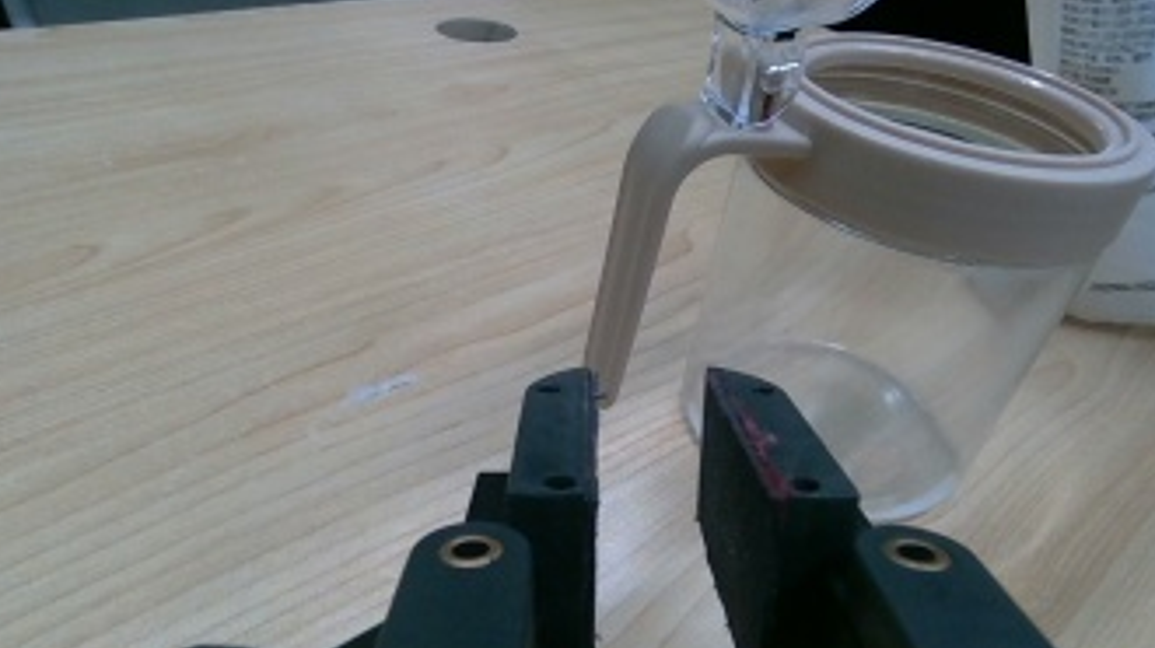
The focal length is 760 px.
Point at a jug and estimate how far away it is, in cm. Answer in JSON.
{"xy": [943, 176], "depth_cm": 12.9}
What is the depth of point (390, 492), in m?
0.181
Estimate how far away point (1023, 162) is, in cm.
12.9
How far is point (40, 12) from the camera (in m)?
1.284
